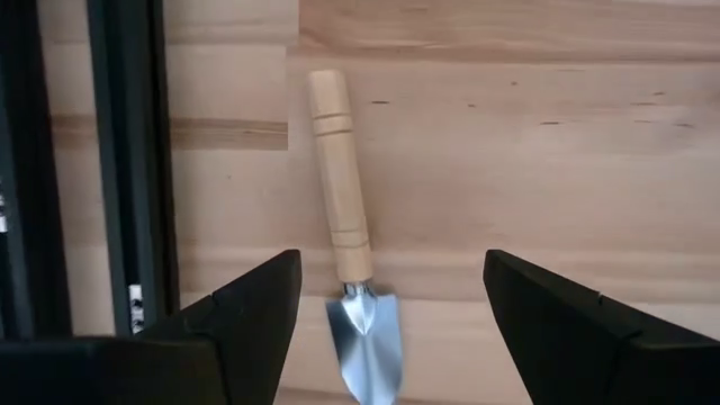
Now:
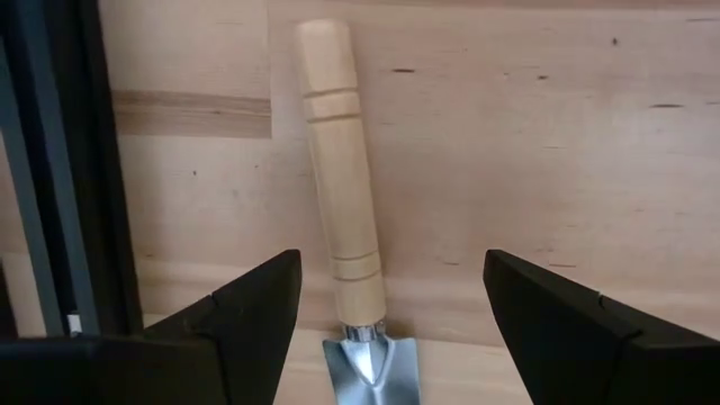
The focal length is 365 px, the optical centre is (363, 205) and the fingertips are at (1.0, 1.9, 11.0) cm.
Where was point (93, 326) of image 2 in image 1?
[151, 296]
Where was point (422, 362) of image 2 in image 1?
[402, 317]
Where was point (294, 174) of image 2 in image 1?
[303, 175]
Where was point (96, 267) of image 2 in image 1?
[156, 249]
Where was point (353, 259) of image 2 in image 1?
[348, 231]
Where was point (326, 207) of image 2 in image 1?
[329, 195]
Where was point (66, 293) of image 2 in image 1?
[132, 268]
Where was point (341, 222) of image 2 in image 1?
[339, 205]
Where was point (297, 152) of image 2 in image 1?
[306, 159]
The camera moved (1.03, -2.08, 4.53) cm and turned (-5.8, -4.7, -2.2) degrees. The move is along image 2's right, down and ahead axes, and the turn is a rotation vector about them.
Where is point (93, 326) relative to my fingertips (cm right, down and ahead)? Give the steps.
In image 1: (151, 296)
Lens distortion: small
Corrected for the turn = (151, 296) rotated by (5.8, 4.7, 2.2) degrees = (190, 248)
Parallax in x = 190 - 93 = 97 px
Pixels from centre = 190 - 363 = -173 px
Depth = (focal length · move right - pixels from centre · move ahead) / parallax = (365 · 1.03 - (-173) · 4.53) / 97 = (375.95 - (-783.69)) / 97 = 1159.64 / 97 = 12.0 cm
Right of the camera = (x - centre x) · depth / focal length = (93 - 363) · 12.0 / 365 = -8.9 cm
Down from the camera = (y - centre y) · depth / focal length = (326 - 205) · 12.0 / 365 = 4.0 cm
Offset = (right, down, depth) - fingertips = (-8.9, 4.0, 12.0) - (1.0, 1.9, 11.0) = (-9.9, 2.1, 1.0) cm
Between the fingers? no
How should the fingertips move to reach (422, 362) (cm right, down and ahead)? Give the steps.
In image 1: (402, 317)
Lens distortion: small
Corrected for the turn = (402, 317) rotated by (5.8, 4.7, 2.2) degrees = (428, 281)
Parallax in y = 281 - 362 = -81 px
Pixels from centre = 281 - 205 = 76 px
Depth = (focal length · move down - pixels from centre · move ahead) / parallax = (365 · (-2.08) - 76 · 4.53) / (-81) = (-759.2 - 344.28) / (-81) = -1103.48 / (-81) = 13.6 cm
Right of the camera = (x - centre x) · depth / focal length = (422 - 363) · 13.6 / 365 = 2.2 cm
Down from the camera = (y - centre y) · depth / focal length = (362 - 205) · 13.6 / 365 = 5.8 cm
Offset = (right, down, depth) - fingertips = (2.2, 5.8, 13.6) - (1.0, 1.9, 11.0) = (1.2, 3.9, 2.6) cm
Between the fingers? no
